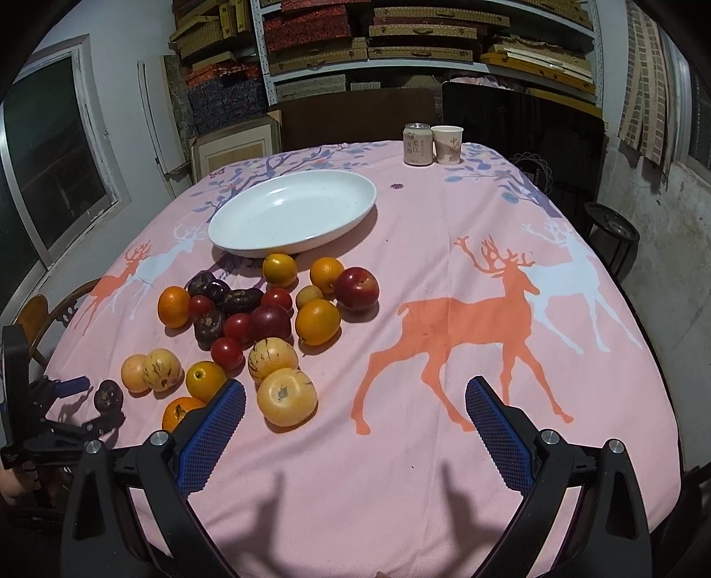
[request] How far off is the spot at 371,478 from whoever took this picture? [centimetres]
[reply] 15.2 cm
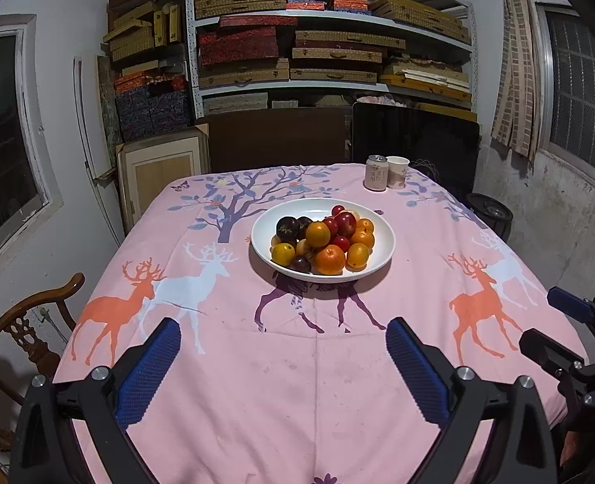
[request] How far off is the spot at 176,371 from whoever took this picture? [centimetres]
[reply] 24.9 cm
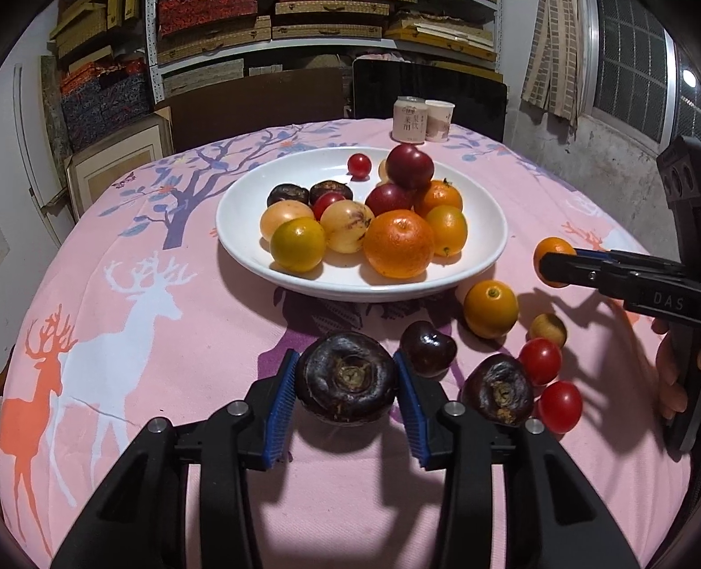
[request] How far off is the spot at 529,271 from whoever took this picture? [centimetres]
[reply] 21.3 cm
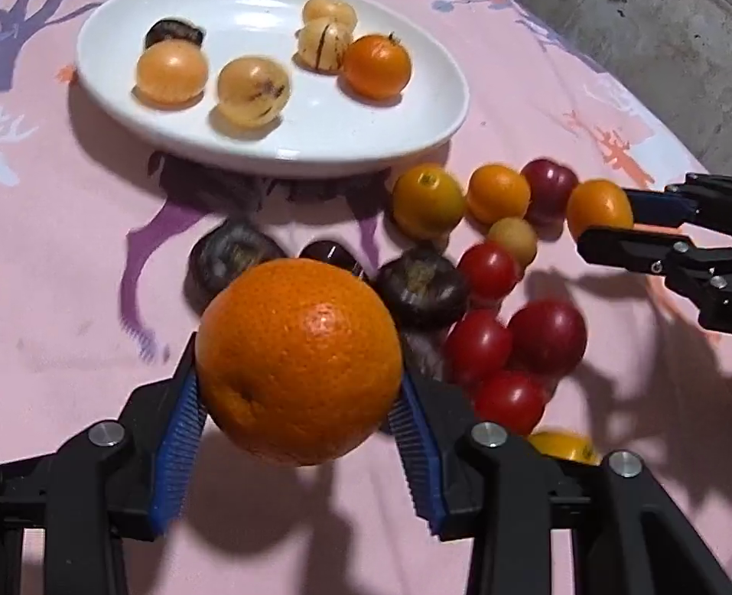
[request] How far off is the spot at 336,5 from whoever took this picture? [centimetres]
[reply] 30.5 cm
